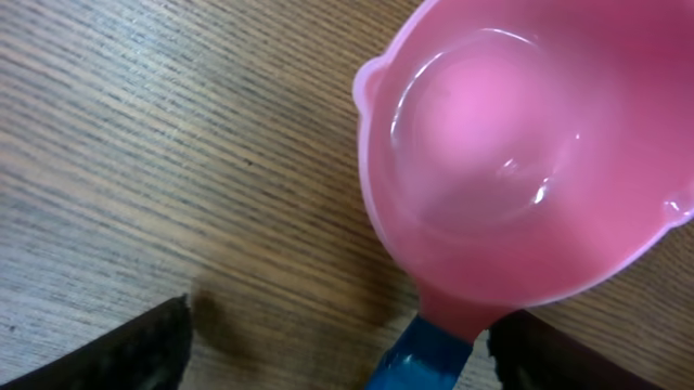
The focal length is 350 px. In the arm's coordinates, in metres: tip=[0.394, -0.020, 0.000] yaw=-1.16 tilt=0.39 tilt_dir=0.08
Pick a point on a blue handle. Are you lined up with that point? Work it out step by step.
Blue handle: at (423, 363)
Going straight down, the gripper lands at: (339, 304)
Gap right in the image ≈ 0.015 m
Gap up in the image ≈ -0.002 m
Image right, in the arm's axes = (cos(yaw), sin(yaw)) = (cos(-1.16), sin(-1.16)) = (0.399, -0.917)
Image up, in the arm's axes = (-sin(yaw), cos(yaw)) = (0.917, 0.399)
Move = gap right · image right + gap up · image up = 0.015 · (0.399, -0.917) + (-0.002) · (0.917, 0.399) = (0.004, -0.015) m
New position = tip + move = (0.394, -0.020) + (0.004, -0.015) = (0.398, -0.035) m
Distance to move = √(0.004² + (-0.015)²) = 0.016 m
Lined up (within 0.02 m)? 0.016 < 0.02, so yes
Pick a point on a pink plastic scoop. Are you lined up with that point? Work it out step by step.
Pink plastic scoop: at (524, 96)
Going straight down, the gripper lands at: (339, 304)
Gap right in the image ≈ 0.044 m
Gap up in the image ≈ 0.059 m
Image right, in the arm's axes = (cos(yaw), sin(yaw)) = (cos(-1.16), sin(-1.16)) = (0.399, -0.917)
Image up, in the arm's axes = (-sin(yaw), cos(yaw)) = (0.917, 0.399)
Move = gap right · image right + gap up · image up = 0.044 · (0.399, -0.917) + 0.059 · (0.917, 0.399) = (0.072, -0.017) m
New position = tip + move = (0.394, -0.020) + (0.072, -0.017) = (0.466, -0.037) m
Distance to move = √(0.072² + (-0.017)²) = 0.074 m
Lined up (within 0.02 m)? 0.074 ≥ 0.02, so no
